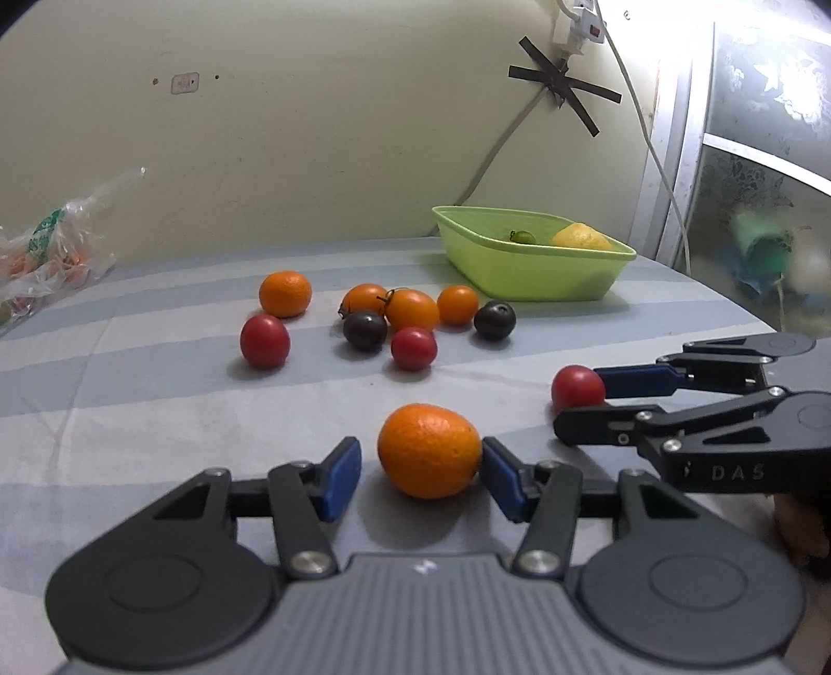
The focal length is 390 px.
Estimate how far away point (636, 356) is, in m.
0.269
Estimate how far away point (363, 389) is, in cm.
21.3
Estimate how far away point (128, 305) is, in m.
0.279
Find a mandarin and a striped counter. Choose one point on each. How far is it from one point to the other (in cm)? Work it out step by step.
Mandarin: pixel (429, 451), depth ≈ 12.9 cm
Striped counter: pixel (156, 405), depth ≈ 17.9 cm
Gap in the image plane ≈ 15.3 cm
Depth gap = 17.9 - 12.9 = 5.0 cm
Total distance = √(gap in the image plane² + depth gap²) = √(15.3² + 5.0²) = 16.1 cm
